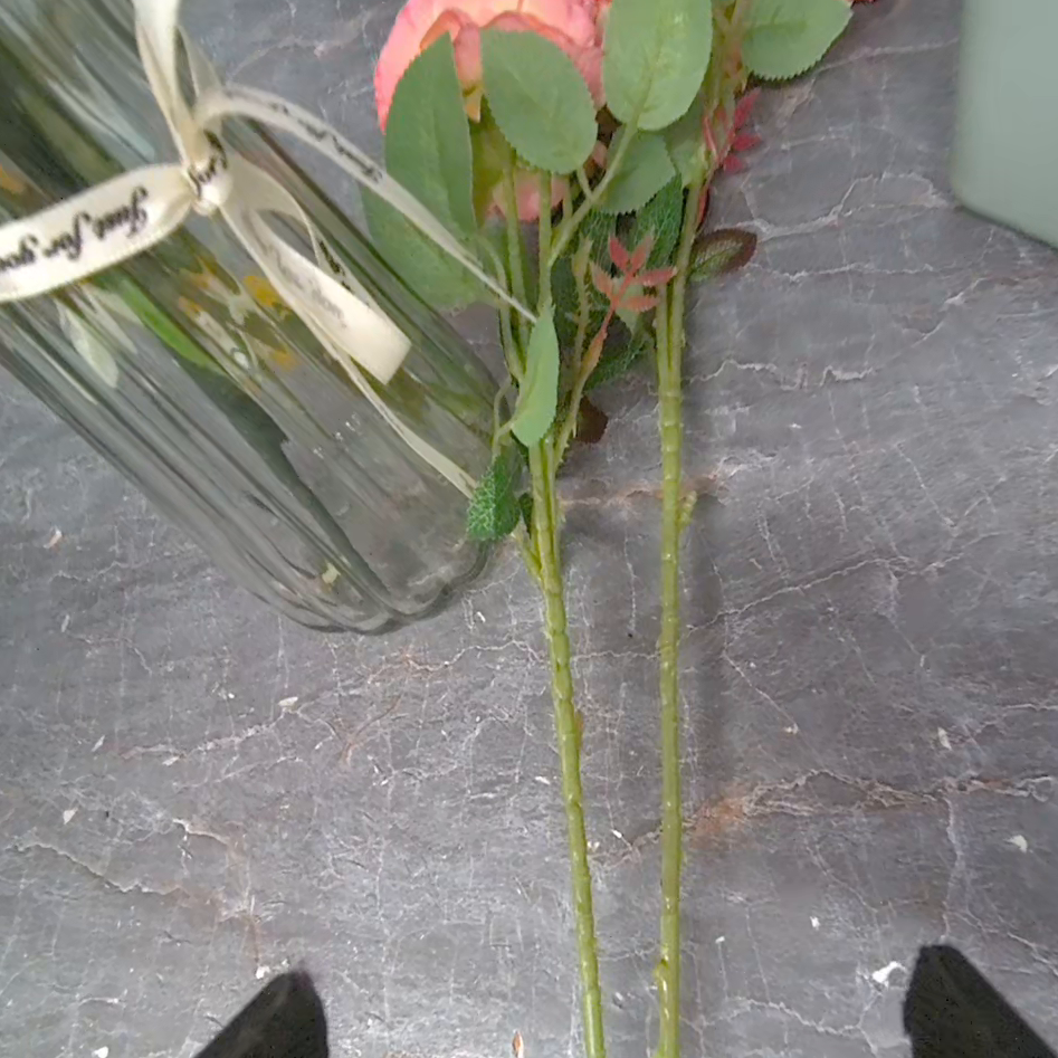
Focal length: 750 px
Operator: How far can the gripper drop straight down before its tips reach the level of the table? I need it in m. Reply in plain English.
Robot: The fingertips are 0.121 m off the table.
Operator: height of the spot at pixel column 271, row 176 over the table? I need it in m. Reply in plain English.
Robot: The spot at pixel column 271, row 176 is 0.135 m above the table.
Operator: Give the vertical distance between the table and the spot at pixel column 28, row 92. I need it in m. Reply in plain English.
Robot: Relative to the table, the height of the spot at pixel column 28, row 92 is 0.165 m.
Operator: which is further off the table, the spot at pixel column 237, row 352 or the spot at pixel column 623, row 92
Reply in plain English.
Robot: The one that's higher is the spot at pixel column 237, row 352.
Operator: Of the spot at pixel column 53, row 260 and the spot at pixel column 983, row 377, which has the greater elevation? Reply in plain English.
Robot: The one that's higher is the spot at pixel column 53, row 260.
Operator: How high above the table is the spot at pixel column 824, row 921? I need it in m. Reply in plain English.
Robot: Relative to the table, the height of the spot at pixel column 824, row 921 is 0.000 m.
